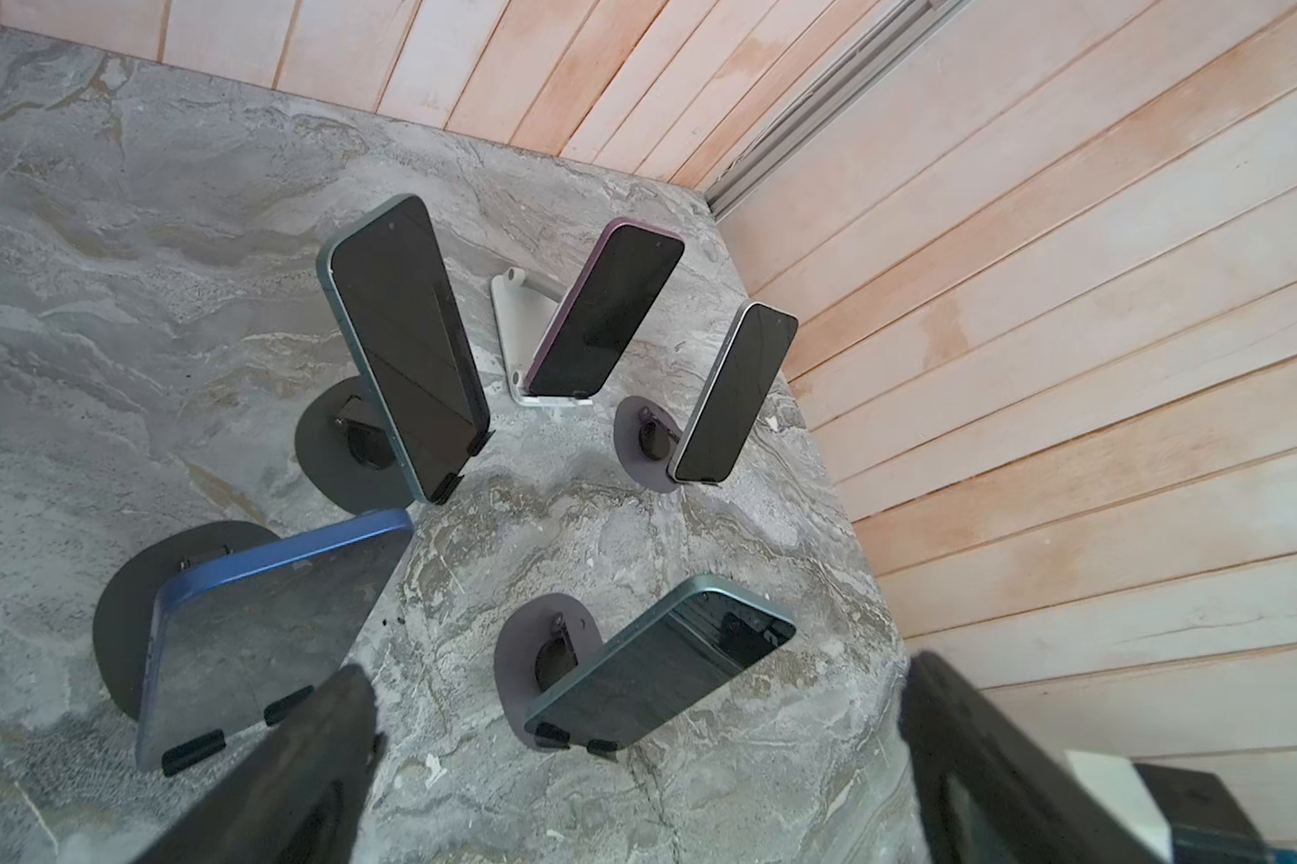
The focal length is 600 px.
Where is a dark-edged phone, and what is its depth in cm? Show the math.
Pixel: (634, 258)
Edges: (554, 396), (652, 226)
Size in pixels = √((652 - 554)² + (396 - 226)²) = 196 px
True size ≈ 14.5 cm
Depth = focal length × true size / size in pixels = 600 × 14.5 / 196 = 44.4 cm
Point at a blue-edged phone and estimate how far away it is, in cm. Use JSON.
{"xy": [262, 615], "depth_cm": 18.6}
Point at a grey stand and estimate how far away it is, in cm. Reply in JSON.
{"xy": [551, 637], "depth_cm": 39.4}
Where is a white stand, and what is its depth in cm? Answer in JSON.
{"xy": [522, 305], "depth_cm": 49.3}
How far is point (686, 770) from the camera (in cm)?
41.3
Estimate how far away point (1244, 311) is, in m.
0.525
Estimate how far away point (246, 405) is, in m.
0.337
